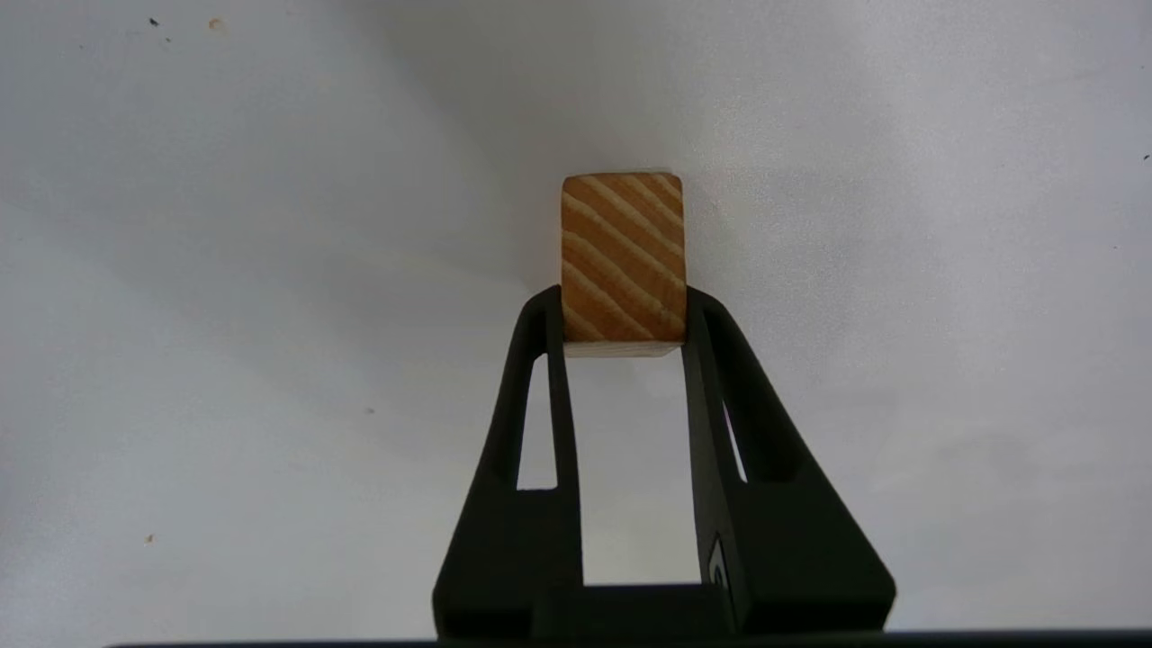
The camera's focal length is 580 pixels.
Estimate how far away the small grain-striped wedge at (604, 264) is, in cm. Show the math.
Actual size ≈ 2.3 cm
Edge pixels: (560, 265), (685, 263)
Size in the image = sqrt((685 - 560)^2 + (265 - 263)^2) = 125 px
Depth = focal length * actual size / size in the image = 580 * 2.3 / 125 = 10.7 cm
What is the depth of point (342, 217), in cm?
11.9
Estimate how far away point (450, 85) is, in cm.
10.6
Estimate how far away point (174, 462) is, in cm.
15.4
